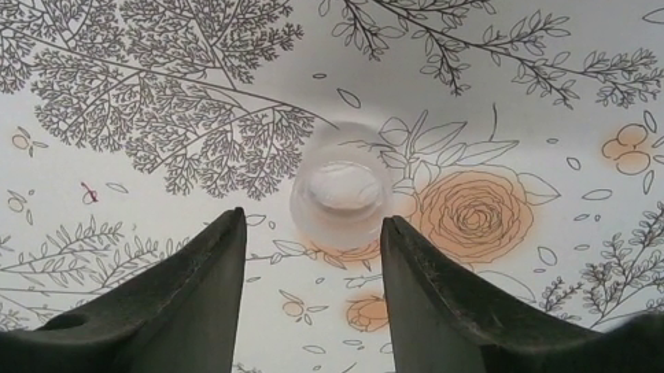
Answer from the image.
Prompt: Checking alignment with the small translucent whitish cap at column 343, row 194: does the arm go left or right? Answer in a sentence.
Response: For alignment with the small translucent whitish cap at column 343, row 194, the direction of travel is right.

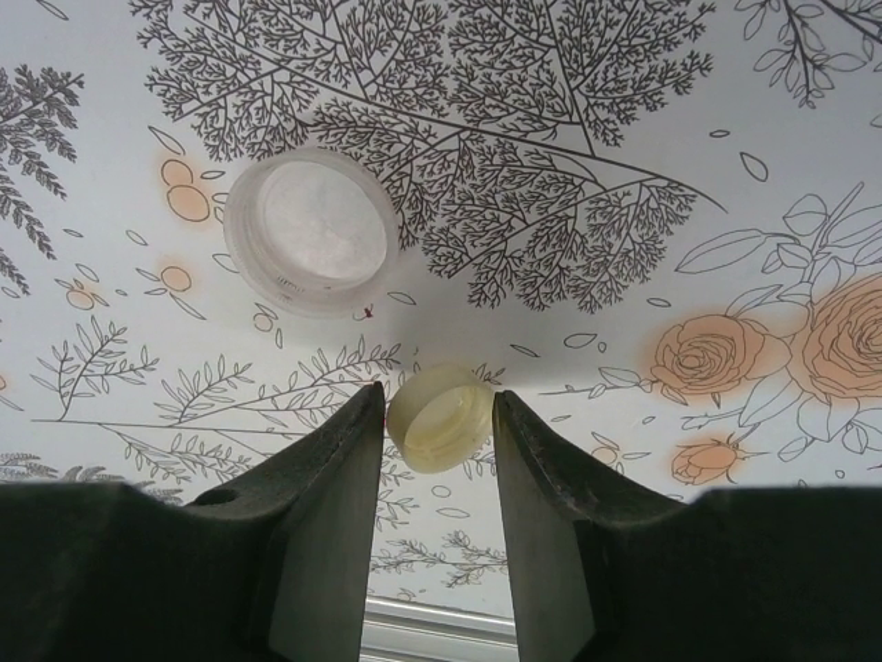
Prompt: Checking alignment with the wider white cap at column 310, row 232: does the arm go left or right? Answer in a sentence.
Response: For alignment with the wider white cap at column 310, row 232, the direction of travel is left.

